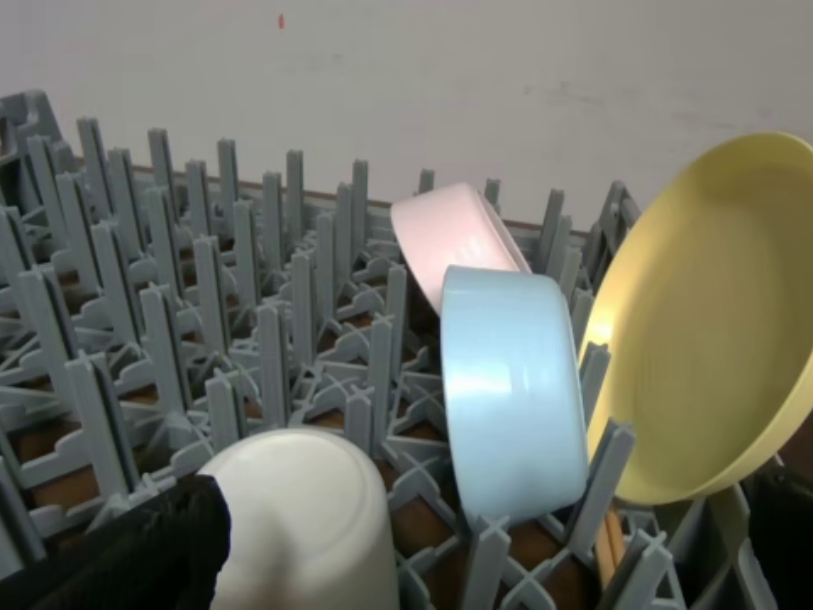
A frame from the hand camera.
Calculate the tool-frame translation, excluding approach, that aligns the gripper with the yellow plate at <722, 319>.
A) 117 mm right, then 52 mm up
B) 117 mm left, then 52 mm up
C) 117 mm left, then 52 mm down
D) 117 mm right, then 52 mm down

D)

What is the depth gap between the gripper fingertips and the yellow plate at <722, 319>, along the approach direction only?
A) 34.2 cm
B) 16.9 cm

B)

